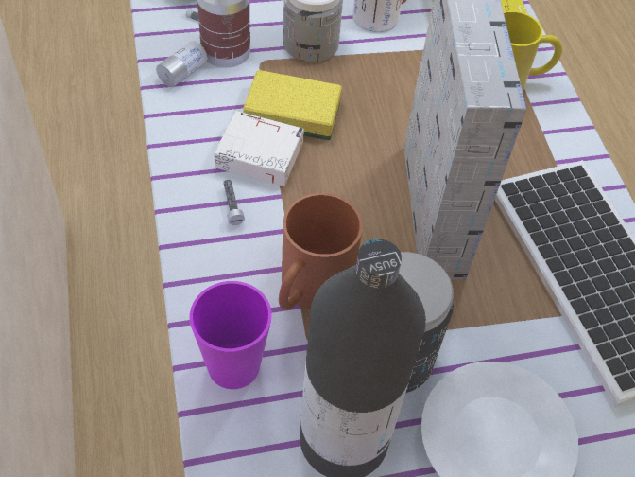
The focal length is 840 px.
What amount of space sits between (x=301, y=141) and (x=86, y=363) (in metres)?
0.936

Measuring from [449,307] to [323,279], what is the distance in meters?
0.153

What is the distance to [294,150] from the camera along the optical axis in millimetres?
1004

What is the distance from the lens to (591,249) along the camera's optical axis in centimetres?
95.2

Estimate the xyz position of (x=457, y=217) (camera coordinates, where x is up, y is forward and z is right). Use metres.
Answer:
(0.021, 0.842, 0.141)

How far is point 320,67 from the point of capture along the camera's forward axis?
1.127 m

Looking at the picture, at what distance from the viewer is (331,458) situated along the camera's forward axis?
76.1 cm

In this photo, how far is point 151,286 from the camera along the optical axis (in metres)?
1.877

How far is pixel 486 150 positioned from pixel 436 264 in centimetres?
11.4

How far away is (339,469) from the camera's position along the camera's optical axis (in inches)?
30.60

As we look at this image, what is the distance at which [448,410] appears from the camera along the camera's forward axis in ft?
2.742

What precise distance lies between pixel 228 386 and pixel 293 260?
0.141 metres

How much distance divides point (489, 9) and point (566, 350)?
366 mm

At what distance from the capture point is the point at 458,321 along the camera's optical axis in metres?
0.907

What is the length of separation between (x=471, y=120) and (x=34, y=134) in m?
1.186

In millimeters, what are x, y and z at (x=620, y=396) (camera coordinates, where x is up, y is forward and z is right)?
(-160, 849, 309)

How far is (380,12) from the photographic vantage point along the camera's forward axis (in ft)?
3.752

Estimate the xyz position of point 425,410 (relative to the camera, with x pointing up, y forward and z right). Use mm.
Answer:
(-169, 828, 107)
